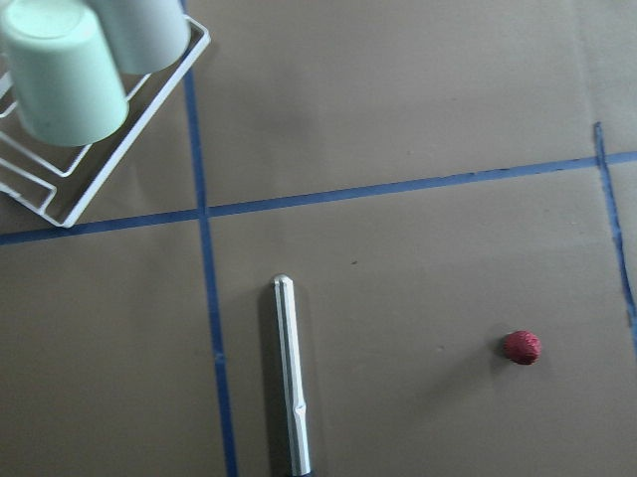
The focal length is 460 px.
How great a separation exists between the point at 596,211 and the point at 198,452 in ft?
1.451

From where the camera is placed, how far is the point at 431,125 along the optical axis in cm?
45.6

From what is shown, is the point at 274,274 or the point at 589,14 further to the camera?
the point at 589,14

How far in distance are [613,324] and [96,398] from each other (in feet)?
1.599

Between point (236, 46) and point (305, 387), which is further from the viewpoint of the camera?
point (236, 46)

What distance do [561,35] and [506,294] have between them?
0.276m

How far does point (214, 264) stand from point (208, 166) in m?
0.093

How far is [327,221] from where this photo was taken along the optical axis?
0.439 metres

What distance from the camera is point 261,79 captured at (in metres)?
0.450

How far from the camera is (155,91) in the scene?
439 millimetres

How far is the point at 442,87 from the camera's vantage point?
461 millimetres

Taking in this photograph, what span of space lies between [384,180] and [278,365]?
200 millimetres

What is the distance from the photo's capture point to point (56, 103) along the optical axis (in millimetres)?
311

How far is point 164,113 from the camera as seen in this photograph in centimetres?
44.0

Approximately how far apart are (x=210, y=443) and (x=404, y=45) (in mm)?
422

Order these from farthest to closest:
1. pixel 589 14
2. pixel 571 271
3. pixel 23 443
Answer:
1. pixel 589 14
2. pixel 571 271
3. pixel 23 443

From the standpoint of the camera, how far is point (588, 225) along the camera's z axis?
456 mm

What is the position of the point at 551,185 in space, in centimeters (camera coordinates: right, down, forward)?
(23.0, -5.5, 45.8)

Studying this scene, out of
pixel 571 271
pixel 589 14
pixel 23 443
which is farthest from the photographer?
pixel 589 14

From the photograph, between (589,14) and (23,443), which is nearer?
(23,443)

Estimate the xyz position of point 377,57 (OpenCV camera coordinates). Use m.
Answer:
(0.058, -0.183, 0.460)

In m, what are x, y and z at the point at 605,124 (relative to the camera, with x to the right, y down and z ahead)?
(0.291, -0.119, 0.469)

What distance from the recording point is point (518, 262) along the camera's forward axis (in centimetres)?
44.7
